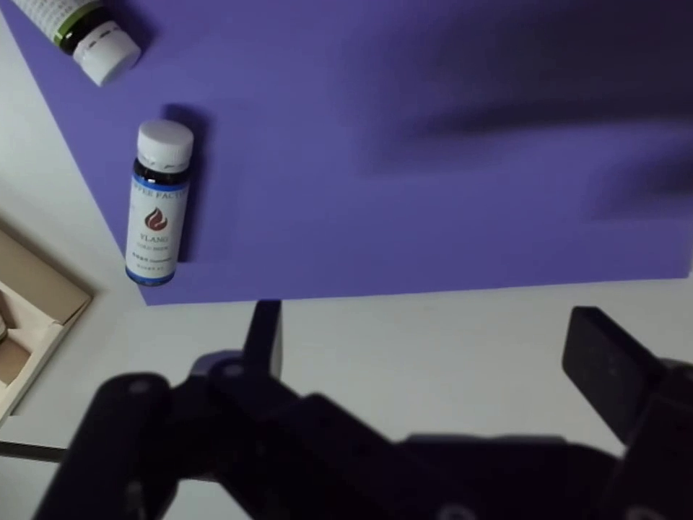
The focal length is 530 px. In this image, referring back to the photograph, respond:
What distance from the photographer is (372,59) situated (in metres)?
0.200

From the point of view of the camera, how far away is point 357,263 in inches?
9.92

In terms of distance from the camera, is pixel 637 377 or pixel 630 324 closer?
pixel 637 377

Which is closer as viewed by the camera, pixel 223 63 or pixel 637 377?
pixel 637 377

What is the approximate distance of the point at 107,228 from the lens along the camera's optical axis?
10.74 inches

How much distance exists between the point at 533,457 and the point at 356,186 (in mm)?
154

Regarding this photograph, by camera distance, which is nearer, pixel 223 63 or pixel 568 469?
pixel 568 469

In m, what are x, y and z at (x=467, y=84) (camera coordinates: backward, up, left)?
(-0.198, 0.065, -0.045)

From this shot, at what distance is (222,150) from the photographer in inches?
9.18

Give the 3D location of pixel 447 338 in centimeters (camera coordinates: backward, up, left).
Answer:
(-26.6, -3.9, -5.0)

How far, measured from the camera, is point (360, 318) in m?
0.270

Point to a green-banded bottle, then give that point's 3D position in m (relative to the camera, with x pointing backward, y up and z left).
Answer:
(68, 22), at (-0.196, 0.089, 0.104)

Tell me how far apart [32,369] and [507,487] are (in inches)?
12.41

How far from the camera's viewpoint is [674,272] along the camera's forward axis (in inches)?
8.83

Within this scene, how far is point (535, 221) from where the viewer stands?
22.3cm

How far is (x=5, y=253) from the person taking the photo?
11.19 inches

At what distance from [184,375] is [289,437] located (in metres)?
0.256

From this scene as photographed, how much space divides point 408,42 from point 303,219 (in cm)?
9.0
